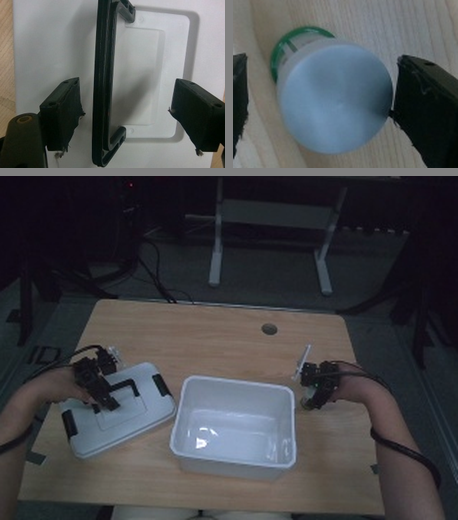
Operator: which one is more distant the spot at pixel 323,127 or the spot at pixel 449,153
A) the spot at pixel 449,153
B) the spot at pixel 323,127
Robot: B)
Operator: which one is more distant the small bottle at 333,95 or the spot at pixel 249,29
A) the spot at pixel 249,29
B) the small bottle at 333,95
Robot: A)
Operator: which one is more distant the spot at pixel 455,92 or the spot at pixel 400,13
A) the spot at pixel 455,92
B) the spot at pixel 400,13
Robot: B)
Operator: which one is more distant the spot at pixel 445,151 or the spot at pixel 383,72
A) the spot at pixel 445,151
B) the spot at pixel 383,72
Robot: B)
